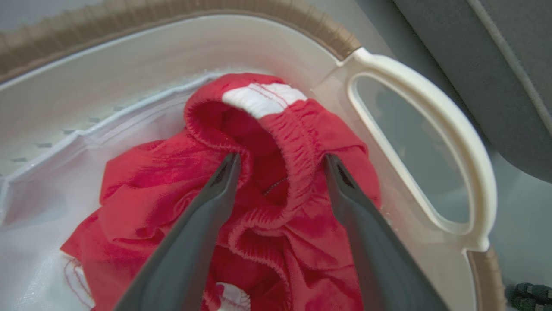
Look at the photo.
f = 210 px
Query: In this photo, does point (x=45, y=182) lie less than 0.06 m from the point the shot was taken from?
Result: Nope.
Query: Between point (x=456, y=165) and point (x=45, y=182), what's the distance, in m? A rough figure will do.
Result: About 0.20 m.
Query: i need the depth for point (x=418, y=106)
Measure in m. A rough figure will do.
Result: That's 0.09 m.
